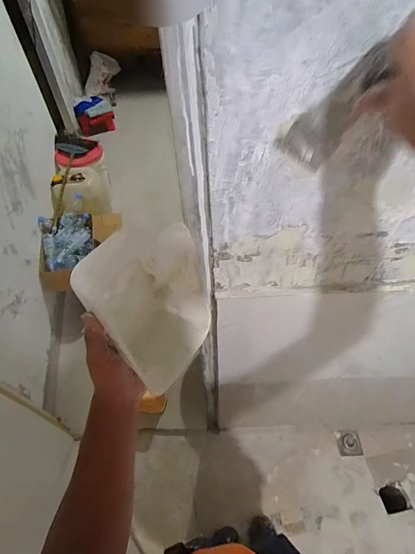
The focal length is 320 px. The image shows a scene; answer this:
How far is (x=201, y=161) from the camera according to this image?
385 mm

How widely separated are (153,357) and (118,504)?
180 mm

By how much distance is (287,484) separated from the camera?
4.365ft

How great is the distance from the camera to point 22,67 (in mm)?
1823

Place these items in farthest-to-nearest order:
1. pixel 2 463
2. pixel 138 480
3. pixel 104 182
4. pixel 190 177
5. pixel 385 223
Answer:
pixel 104 182
pixel 138 480
pixel 2 463
pixel 385 223
pixel 190 177

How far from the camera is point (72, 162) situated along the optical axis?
2.086 meters

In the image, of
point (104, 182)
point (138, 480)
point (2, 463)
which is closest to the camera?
point (2, 463)

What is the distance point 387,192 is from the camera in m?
0.412

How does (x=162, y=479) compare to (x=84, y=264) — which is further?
(x=162, y=479)

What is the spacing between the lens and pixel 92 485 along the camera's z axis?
37.2 centimetres

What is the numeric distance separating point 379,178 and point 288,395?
906 mm

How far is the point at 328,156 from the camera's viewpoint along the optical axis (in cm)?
36.7

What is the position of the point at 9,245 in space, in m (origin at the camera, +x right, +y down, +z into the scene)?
(-0.861, -0.136, 1.368)

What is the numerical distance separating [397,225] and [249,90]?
0.299 metres

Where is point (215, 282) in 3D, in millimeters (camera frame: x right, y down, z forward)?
(14, 10, 559)

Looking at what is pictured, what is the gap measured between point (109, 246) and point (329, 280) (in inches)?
15.79

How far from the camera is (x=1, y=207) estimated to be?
1346mm

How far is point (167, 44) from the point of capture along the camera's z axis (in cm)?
29.1

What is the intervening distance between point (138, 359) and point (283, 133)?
0.307 m

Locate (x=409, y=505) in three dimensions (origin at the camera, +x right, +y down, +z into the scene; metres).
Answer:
(0.835, 0.941, 1.301)

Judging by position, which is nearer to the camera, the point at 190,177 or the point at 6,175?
the point at 190,177

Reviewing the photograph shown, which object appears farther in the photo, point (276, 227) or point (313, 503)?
point (313, 503)

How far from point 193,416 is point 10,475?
76.6 cm
